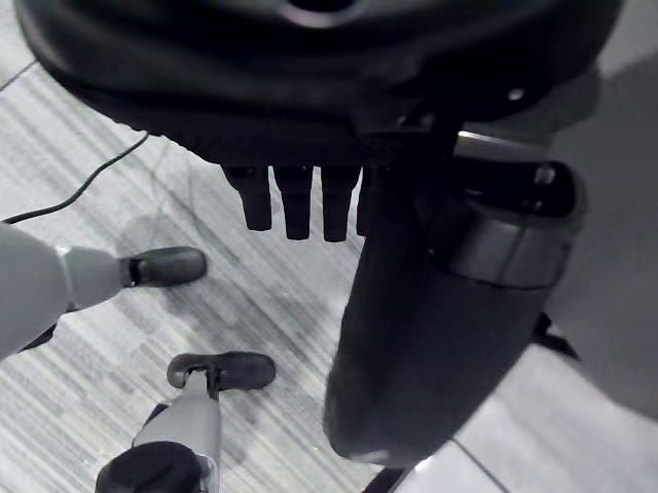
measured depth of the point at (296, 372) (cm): 63.0
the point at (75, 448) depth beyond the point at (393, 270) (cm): 51.3
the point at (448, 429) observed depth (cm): 7.7
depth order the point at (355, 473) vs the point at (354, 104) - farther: point at (355, 473)
